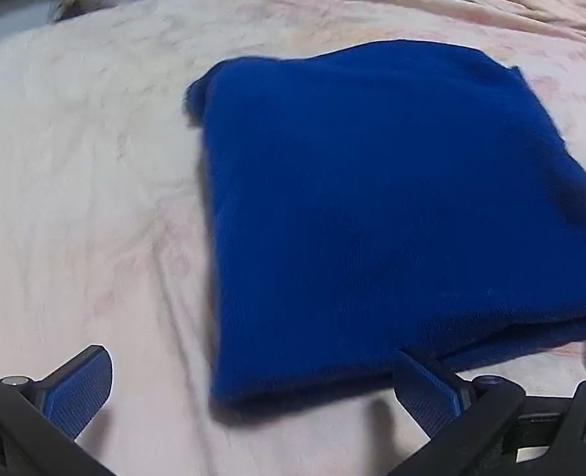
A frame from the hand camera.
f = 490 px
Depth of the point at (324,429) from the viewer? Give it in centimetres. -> Roughly 16.4 centimetres
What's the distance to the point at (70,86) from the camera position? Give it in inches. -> Roughly 16.3 inches
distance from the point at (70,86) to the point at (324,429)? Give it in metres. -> Roughly 0.393 metres
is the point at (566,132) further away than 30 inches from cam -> No
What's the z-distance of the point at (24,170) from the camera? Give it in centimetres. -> Roughly 30.4 centimetres
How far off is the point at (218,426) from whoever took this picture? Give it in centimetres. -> Roughly 16.6 centimetres
